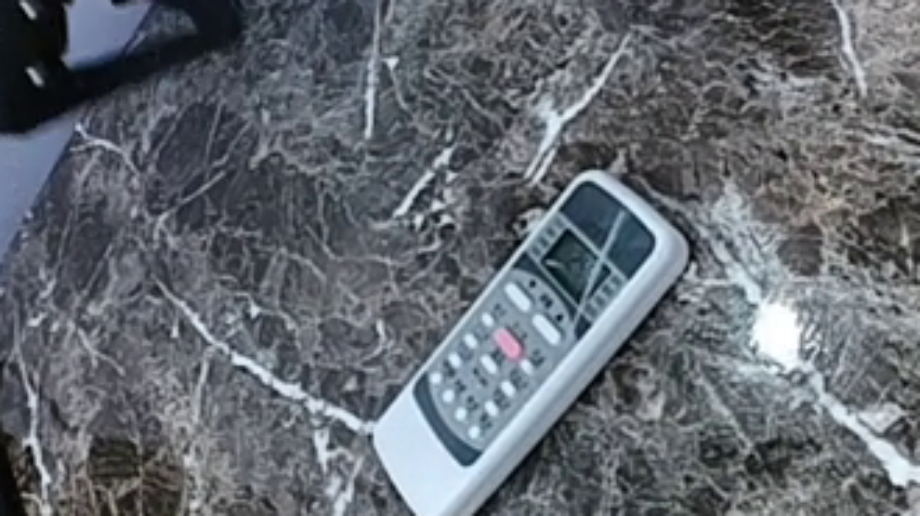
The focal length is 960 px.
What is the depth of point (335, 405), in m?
0.389
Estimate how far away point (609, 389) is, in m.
0.308
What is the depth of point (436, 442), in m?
0.323
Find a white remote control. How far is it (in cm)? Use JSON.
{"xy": [600, 260], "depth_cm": 31.3}
